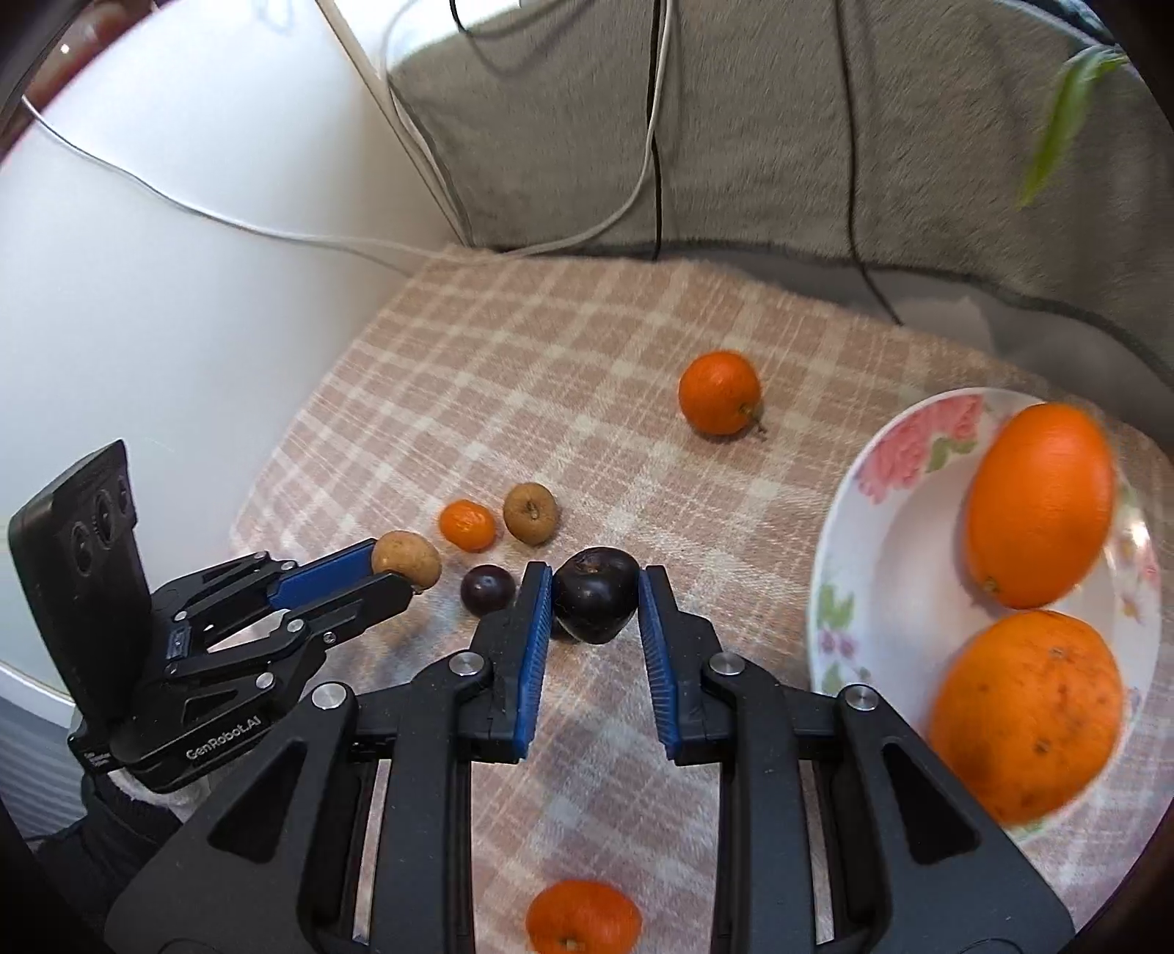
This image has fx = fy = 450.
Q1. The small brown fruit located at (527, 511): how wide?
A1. about 2.7 centimetres

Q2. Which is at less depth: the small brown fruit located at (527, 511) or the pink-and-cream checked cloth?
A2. the small brown fruit

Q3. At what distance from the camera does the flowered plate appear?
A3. about 13.2 centimetres

